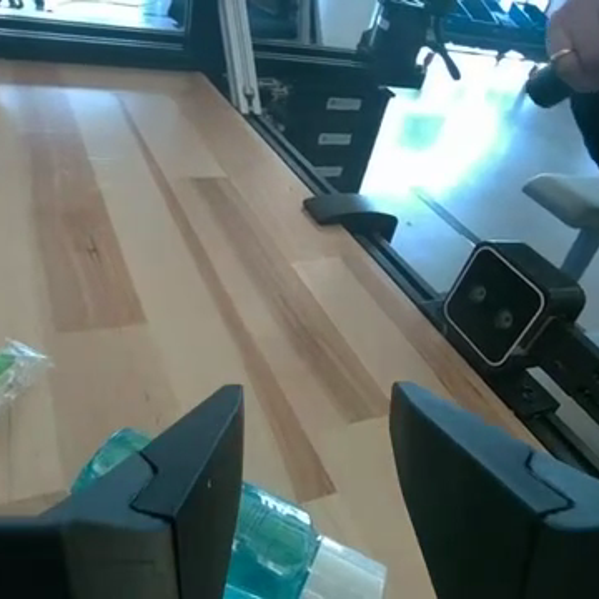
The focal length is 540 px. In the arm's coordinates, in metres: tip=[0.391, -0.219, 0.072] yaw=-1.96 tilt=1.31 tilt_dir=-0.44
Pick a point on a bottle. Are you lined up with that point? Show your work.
Bottle: at (292, 564)
Spot straight below the gripper: (272, 554)
Error right in the image: about 0.006 m
Error up in the image: about -0.001 m
Image right, in the arm's axes = (cos(yaw), sin(yaw)) = (cos(-1.96), sin(-1.96)) = (-0.379, -0.925)
Image up, in the arm's axes = (-sin(yaw), cos(yaw)) = (0.925, -0.379)
Move = error right * image right + error up * image up = 0.006 * (-0.379, -0.925) + (-0.001) * (0.925, -0.379) = (-0.003, -0.005) m
Target = tip + move = (0.391, -0.219) + (-0.003, -0.005) = (0.388, -0.224) m
Length of the move = sqrt((-0.003)^2 + (-0.005)^2) = 0.006 m
Lined up (within 0.02 m)? 0.006 < 0.02, so yes
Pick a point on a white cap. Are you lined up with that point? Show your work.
White cap: at (346, 564)
Spot straight below the gripper: (272, 554)
Error right in the image: about 0.021 m
Error up in the image: about 0.001 m
Image right, in the arm's axes = (cos(yaw), sin(yaw)) = (cos(-1.96), sin(-1.96)) = (-0.379, -0.925)
Image up, in the arm's axes = (-sin(yaw), cos(yaw)) = (0.925, -0.379)
Move = error right * image right + error up * image up = 0.021 * (-0.379, -0.925) + 0.001 * (0.925, -0.379) = (-0.007, -0.020) m
Target = tip + move = (0.391, -0.219) + (-0.007, -0.020) = (0.384, -0.239) m
Length of the move = sqrt((-0.007)^2 + (-0.020)^2) = 0.021 m
Lined up (within 0.02 m)? 0.021 >= 0.02, so no
